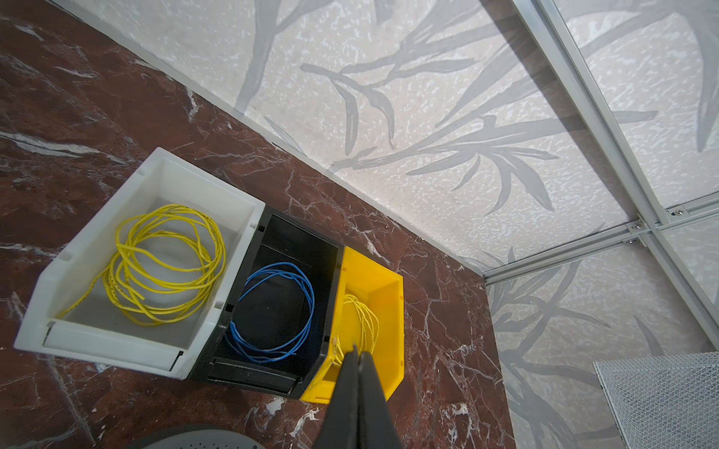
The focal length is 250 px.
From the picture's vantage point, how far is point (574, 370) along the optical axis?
57.8cm

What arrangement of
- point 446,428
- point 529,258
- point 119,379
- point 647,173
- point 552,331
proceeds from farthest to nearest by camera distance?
point 529,258 > point 552,331 > point 647,173 > point 446,428 > point 119,379

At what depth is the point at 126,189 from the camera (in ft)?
0.763

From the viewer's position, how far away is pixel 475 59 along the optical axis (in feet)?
1.235

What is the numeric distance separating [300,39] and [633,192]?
649 millimetres

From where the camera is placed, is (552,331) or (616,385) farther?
(552,331)

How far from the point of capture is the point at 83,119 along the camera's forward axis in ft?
0.989

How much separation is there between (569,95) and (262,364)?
530 millimetres

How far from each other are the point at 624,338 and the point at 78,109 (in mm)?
999

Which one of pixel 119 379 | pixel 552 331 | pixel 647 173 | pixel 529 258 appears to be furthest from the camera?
pixel 529 258

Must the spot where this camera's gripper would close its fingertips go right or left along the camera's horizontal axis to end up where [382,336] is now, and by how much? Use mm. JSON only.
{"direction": "right", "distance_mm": 38}

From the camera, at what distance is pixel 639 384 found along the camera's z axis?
456 millimetres

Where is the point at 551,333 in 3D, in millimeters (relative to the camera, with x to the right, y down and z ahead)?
(492, 260, 639)

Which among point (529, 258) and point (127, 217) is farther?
point (529, 258)

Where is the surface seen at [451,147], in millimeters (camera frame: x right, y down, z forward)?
(183, -139, 493)

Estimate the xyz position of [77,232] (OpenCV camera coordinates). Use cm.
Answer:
(-28.8, 0.8, 25.8)

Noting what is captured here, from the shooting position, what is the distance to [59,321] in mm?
198

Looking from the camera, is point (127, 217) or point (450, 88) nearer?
point (127, 217)

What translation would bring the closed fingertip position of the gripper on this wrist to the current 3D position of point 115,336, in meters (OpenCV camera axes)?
(-0.205, 0.039, 0.120)

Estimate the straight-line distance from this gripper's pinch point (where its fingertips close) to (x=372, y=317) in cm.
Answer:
33.8

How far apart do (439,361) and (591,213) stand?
480mm

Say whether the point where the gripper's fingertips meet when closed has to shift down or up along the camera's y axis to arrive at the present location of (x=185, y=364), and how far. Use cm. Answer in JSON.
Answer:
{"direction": "down", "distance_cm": 7.2}

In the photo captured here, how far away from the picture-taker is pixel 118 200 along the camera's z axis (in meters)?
0.226

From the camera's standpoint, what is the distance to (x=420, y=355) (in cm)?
48.0

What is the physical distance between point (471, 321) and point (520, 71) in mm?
511

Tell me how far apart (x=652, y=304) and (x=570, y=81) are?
499 millimetres

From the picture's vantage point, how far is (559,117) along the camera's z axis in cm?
42.9
